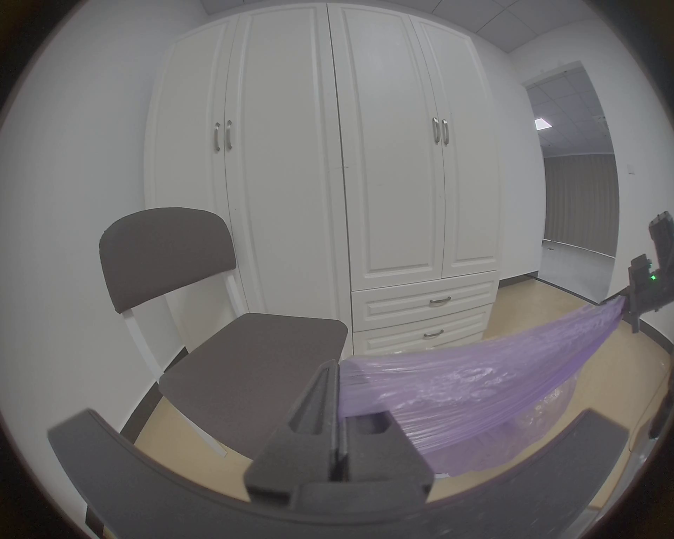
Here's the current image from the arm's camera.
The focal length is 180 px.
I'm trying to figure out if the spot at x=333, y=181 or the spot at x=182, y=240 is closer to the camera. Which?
spot at x=182, y=240
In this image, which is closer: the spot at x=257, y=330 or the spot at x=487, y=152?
spot at x=257, y=330
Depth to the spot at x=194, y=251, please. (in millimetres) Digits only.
409
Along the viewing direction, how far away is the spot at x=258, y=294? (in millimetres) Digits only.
640
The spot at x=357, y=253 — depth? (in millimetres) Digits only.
641
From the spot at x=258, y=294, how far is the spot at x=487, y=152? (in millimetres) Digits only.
1149
